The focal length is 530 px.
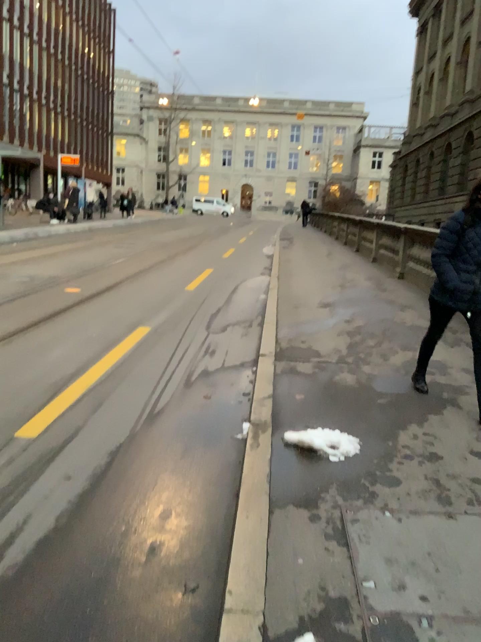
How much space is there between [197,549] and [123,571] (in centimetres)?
34

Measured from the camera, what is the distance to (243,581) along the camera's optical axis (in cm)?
208

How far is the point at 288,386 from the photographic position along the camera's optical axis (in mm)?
4367

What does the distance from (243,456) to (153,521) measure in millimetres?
793

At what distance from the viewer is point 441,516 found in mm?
2549

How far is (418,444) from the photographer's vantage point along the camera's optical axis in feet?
10.9

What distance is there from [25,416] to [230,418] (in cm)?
144

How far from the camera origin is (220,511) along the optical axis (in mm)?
2676

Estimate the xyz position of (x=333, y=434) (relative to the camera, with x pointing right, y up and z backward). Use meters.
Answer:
(0.60, -0.77, -3.44)

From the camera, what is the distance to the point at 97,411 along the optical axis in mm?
3859

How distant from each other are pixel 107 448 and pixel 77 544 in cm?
92

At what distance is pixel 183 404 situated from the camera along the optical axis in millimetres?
4113

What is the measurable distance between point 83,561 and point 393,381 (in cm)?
300

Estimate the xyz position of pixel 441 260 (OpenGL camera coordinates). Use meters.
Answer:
(1.41, 0.37, -3.73)

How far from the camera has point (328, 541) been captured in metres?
2.34

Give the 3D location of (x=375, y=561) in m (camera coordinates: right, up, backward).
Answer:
(0.57, -1.03, -2.22)

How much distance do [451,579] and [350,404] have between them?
1885mm

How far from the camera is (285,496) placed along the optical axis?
8.86 feet
